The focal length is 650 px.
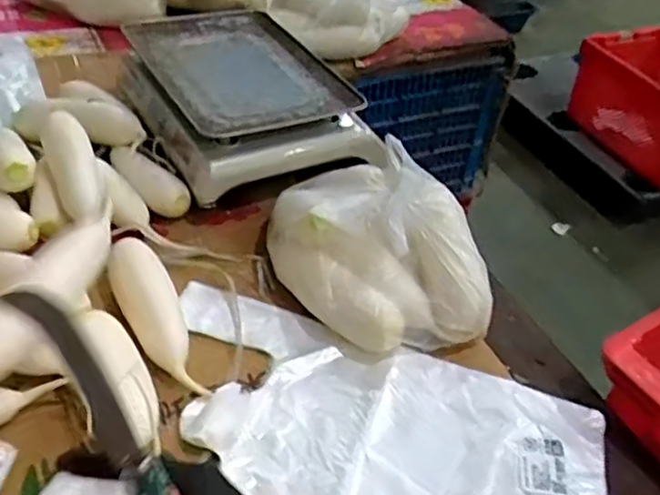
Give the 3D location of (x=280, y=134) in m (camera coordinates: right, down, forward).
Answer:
(-0.065, -0.151, 0.861)

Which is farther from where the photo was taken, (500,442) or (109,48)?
(109,48)

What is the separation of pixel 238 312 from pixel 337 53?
71.9 cm

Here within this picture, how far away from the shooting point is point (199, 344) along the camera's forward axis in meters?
0.67

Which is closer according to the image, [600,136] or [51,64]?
[51,64]

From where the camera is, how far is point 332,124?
88.8 cm

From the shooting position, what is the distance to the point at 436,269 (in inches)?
27.29

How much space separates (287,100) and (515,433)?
0.54 metres

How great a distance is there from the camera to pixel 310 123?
0.88 meters

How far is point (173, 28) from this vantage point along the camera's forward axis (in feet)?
3.33

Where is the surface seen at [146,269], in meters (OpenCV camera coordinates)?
(-0.195, 0.024, 0.688)

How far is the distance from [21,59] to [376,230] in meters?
0.70

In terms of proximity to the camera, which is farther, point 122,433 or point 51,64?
point 51,64

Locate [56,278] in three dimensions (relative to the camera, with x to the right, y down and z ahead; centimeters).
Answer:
(-27.2, 3.1, 64.5)

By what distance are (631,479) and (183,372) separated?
43.1 cm

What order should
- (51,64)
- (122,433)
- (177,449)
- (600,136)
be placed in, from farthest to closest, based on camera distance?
(600,136), (51,64), (177,449), (122,433)

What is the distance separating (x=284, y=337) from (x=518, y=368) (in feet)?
0.83

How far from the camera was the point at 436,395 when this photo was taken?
2.125 ft

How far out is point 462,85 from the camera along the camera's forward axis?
1419mm

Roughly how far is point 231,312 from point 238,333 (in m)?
0.03

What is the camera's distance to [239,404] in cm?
60.8

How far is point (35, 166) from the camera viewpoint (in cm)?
80.1

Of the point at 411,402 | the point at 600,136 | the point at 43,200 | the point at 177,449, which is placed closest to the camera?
the point at 177,449
